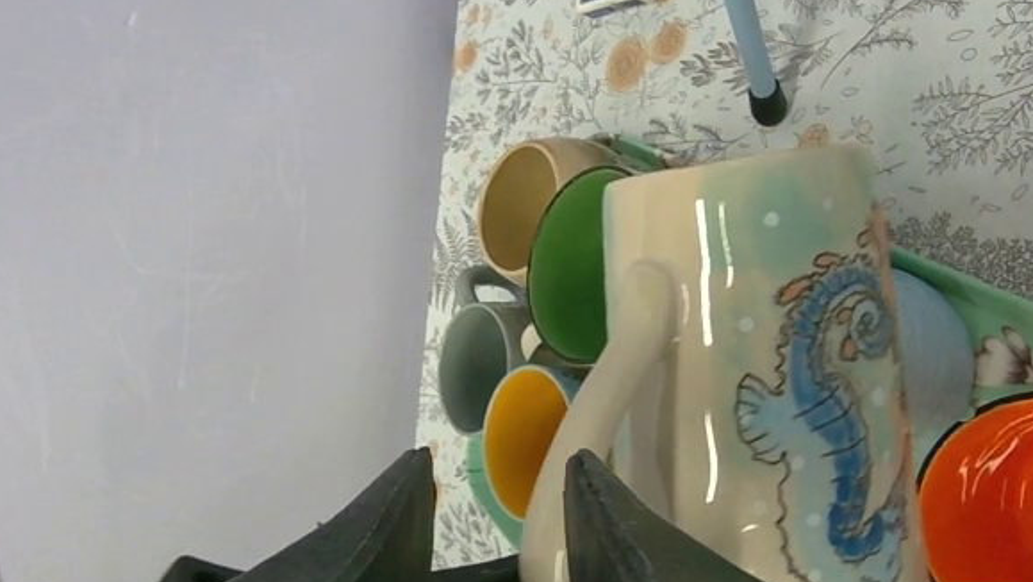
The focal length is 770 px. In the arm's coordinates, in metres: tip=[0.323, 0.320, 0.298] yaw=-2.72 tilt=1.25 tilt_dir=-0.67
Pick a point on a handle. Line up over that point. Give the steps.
Handle: pixel (643, 327)
Where the gripper would land: (754, 465)
Offset right in the picture ≈ -0.016 m
Offset up in the picture ≈ 0.036 m
Picture right, in the arm's axes = (cos(yaw), sin(yaw)) = (cos(-2.72), sin(-2.72)) = (-0.912, -0.409)
Picture up, in the arm's axes = (-sin(yaw), cos(yaw)) = (0.409, -0.912)
Move = offset right × picture right + offset up × picture up = -0.016 × (-0.912, -0.409) + 0.036 × (0.409, -0.912) = (0.029, -0.026) m
Target = tip + move = (0.323, 0.320) + (0.029, -0.026) = (0.352, 0.294) m
Length of the move = √(0.029² + (-0.026)²) = 0.039 m
Lined up to begin with (within 0.02 m)? 0.039 ≥ 0.02, so no
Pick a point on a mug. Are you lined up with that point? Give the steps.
Mug: pixel (743, 388)
Where the gripper would land: (754, 465)
Offset right in the picture ≈ 0.000 m
Offset up in the picture ≈ 0.020 m
Picture right, in the arm's axes = (cos(yaw), sin(yaw)) = (cos(-2.72), sin(-2.72)) = (-0.912, -0.409)
Picture up, in the arm's axes = (-sin(yaw), cos(yaw)) = (0.409, -0.912)
Move = offset right × picture right + offset up × picture up = 0.000 × (-0.912, -0.409) + 0.020 × (0.409, -0.912) = (0.008, -0.018) m
Target = tip + move = (0.323, 0.320) + (0.008, -0.018) = (0.331, 0.302) m
Length of the move = √(0.008² + (-0.018)²) = 0.01970 m
Lined up (within 0.02 m)? 0.01970 < 0.02, so yes
